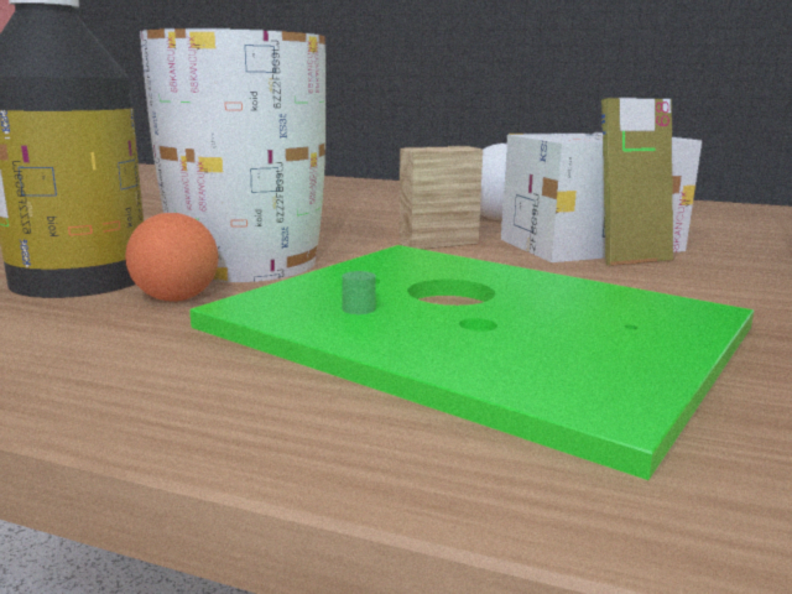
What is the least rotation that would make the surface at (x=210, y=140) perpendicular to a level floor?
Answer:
2 degrees
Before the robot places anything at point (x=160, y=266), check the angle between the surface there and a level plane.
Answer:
87 degrees
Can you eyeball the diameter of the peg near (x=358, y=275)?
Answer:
1.5 centimeters
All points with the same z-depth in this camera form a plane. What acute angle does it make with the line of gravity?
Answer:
18 degrees
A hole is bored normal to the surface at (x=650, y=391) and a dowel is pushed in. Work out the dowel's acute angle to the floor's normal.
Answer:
0 degrees
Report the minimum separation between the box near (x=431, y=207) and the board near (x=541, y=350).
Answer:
2.2 centimeters
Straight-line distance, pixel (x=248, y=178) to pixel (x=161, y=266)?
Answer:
6.6 centimeters
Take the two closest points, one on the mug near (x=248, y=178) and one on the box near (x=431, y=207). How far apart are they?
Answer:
5.7 centimeters
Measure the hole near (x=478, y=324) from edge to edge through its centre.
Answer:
1.6 centimeters
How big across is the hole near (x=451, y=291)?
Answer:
4.2 centimeters
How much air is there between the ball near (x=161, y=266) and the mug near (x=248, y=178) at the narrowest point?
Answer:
0.8 centimeters
